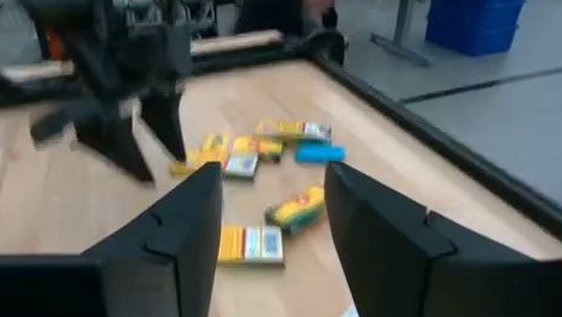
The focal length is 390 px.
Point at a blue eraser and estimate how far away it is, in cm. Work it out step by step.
Location: (318, 154)
Endpoints: (295, 153), (344, 153)
Span in the image = 344 - 295 = 49 px
Real span ≈ 5.6 cm
Depth = focal length * real span / span in the image = 390 * 5.6 / 49 = 44.6 cm
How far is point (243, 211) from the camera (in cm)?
38.4
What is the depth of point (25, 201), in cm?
41.0
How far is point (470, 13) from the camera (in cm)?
287.4
